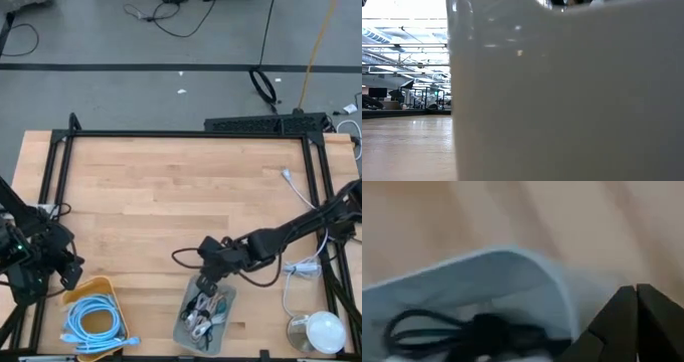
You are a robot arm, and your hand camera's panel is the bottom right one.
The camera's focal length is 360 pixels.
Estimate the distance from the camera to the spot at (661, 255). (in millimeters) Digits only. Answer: 157
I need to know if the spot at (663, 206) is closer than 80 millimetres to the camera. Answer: no
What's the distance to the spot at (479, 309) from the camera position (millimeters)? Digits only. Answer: 196
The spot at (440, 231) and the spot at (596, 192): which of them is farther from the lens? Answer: spot at (440, 231)
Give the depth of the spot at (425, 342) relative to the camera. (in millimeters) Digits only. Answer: 199
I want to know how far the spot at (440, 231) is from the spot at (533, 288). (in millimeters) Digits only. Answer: 87
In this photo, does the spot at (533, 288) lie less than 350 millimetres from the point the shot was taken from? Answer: yes
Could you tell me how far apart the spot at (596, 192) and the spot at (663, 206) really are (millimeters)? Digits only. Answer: 36
